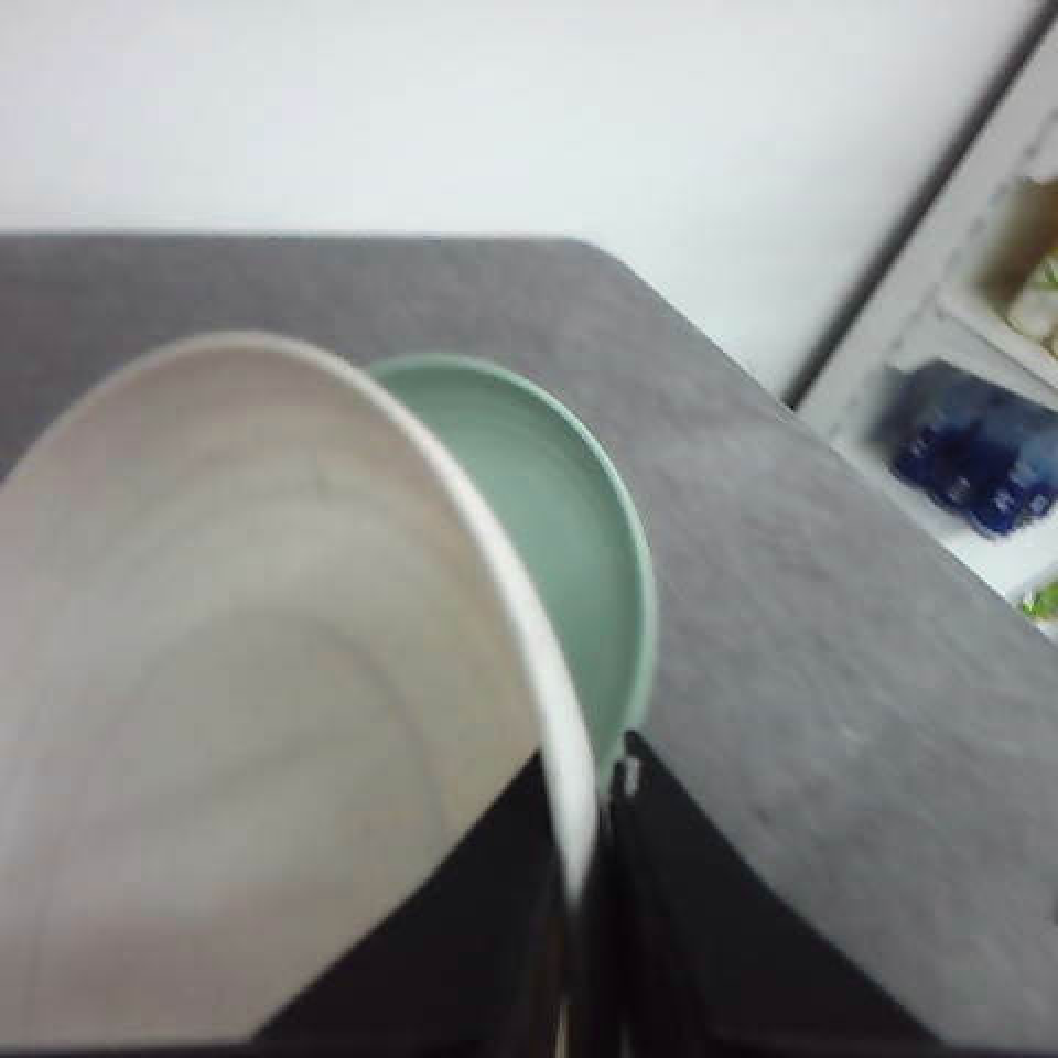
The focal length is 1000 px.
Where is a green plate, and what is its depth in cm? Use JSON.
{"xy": [543, 472], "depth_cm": 37.6}
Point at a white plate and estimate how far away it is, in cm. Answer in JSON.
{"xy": [234, 662], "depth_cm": 17.6}
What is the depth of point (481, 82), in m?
0.768
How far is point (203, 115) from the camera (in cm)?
64.2
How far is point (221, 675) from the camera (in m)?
0.177
